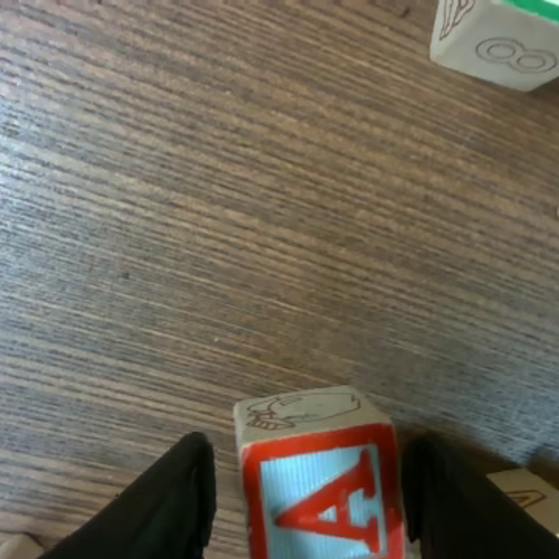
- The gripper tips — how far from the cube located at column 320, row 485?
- 6 mm away.
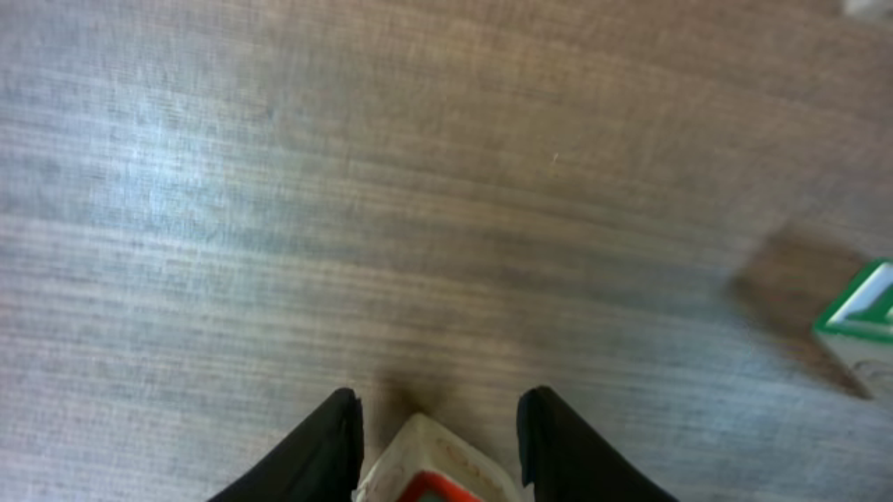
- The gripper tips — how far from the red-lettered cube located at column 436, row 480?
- 13 mm away.
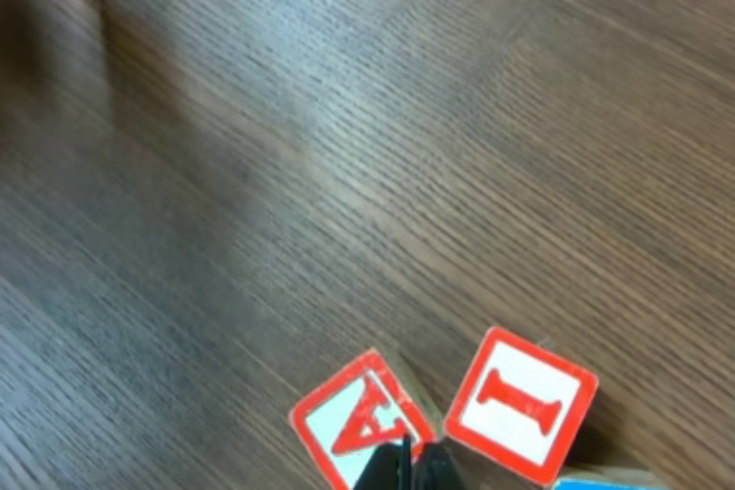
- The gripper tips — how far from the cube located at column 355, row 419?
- 66 mm away.
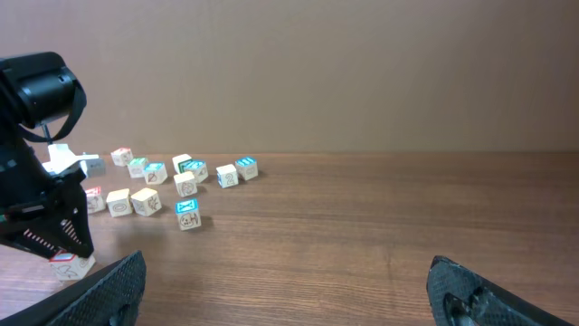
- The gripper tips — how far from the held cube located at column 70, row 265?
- 354 mm away.
